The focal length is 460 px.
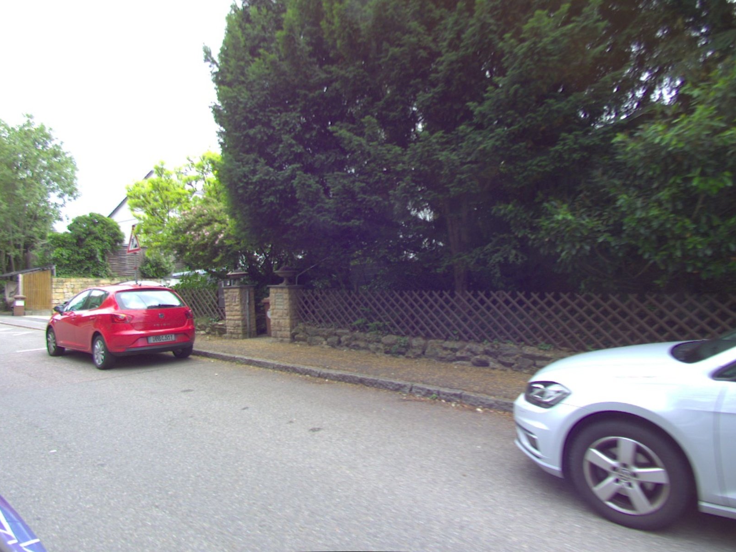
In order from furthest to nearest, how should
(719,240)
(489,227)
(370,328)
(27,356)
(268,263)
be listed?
(268,263) → (27,356) → (370,328) → (489,227) → (719,240)

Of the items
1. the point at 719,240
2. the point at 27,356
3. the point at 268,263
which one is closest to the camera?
the point at 719,240

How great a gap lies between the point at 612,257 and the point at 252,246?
7.76 meters

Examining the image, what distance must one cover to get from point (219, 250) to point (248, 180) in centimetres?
415

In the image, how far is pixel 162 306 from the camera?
810cm

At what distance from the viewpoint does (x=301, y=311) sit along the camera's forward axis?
9433 millimetres

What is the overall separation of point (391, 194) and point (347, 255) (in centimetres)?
148

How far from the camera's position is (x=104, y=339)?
753 centimetres

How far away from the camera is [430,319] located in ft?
24.7

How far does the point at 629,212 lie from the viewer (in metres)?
5.48

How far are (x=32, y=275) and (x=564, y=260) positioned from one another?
938 inches

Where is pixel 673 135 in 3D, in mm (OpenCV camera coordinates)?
(2946, -1319, 4508)

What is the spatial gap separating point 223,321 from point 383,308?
5.06m

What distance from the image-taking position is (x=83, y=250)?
23193mm

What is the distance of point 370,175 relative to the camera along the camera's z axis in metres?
6.89

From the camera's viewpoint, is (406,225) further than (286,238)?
No

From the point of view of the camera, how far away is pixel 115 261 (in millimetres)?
24653

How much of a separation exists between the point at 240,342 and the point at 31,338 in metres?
6.99

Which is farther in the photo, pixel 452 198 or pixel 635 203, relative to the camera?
pixel 452 198

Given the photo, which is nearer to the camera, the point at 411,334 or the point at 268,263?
the point at 411,334

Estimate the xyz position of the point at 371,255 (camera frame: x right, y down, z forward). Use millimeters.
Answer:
(64, -365, 8209)

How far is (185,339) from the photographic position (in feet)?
27.3

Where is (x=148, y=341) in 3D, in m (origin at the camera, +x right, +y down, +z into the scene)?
(-3.74, 1.08, 7.73)
